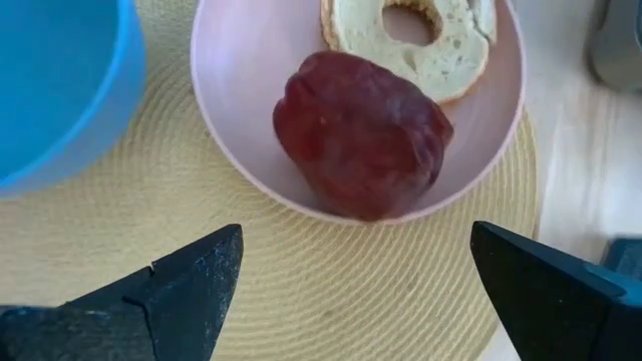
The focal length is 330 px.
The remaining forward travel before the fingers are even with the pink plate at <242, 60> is 12 centimeters.
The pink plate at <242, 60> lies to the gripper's left.
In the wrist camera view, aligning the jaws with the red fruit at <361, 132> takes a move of 0 centimeters right and 3 centimeters up.
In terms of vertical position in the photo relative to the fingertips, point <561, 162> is further up.
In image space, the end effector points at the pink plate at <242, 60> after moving up.
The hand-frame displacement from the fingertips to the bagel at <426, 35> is 5 centimeters right, 7 centimeters up and 12 centimeters forward.
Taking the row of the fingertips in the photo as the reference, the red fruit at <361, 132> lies above it.
